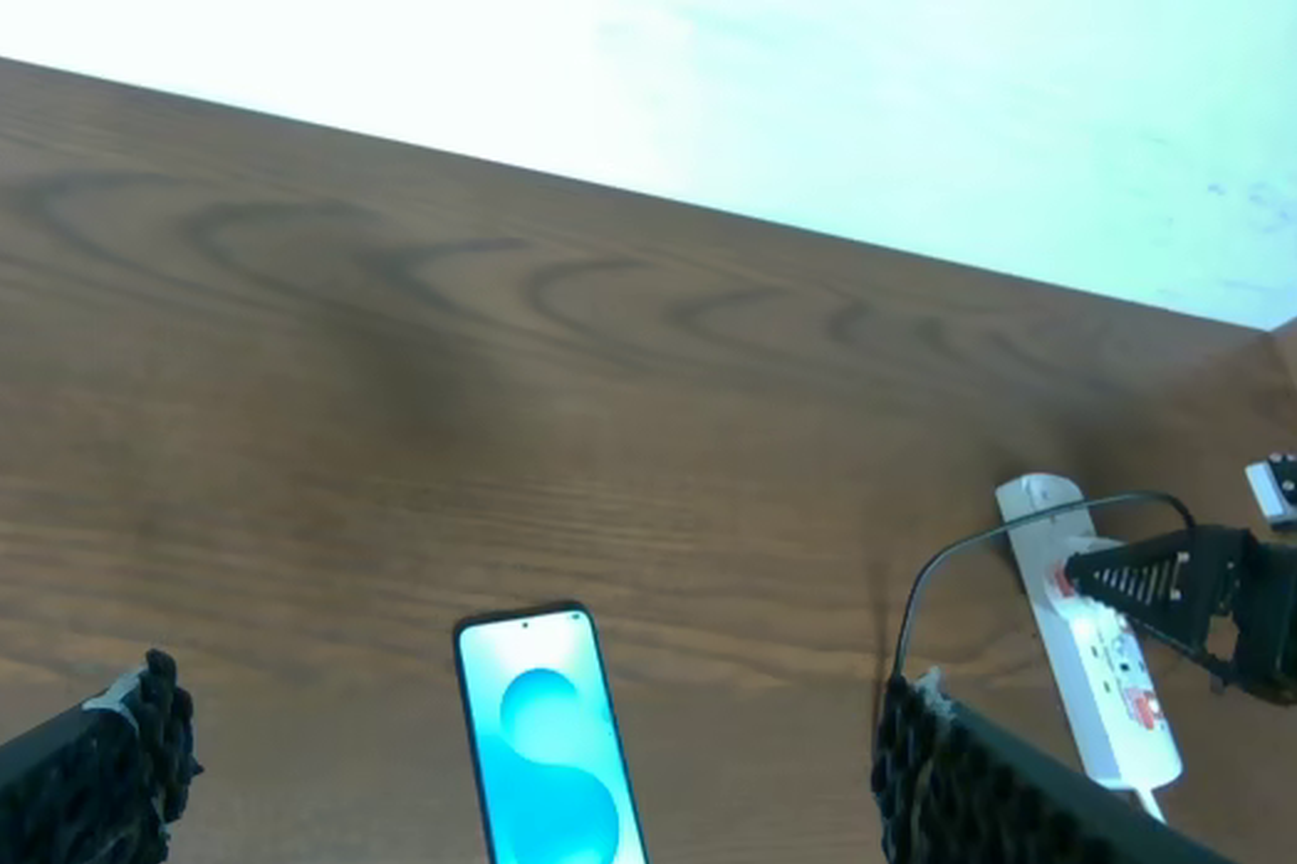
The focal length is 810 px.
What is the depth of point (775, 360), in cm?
56.9
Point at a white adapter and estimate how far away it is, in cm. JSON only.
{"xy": [1132, 758], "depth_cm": 49.0}
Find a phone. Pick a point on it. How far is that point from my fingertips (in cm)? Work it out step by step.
Where the fingertips would meet: at (532, 731), depth ≈ 9.5 cm
Phone: at (565, 840), depth ≈ 37.9 cm
Forward = object depth − fingertip depth = 37.9 − 9.5 = 28.4 cm
Right of the fingertips ≈ 1.3 cm
Down from the fingertips ≈ 15.3 cm
Total distance = √(forward² + right² + down²) = √(28.4² + 1.3² + 15.3²) = 32.3 cm
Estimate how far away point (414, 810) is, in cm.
37.0
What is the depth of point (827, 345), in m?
0.595
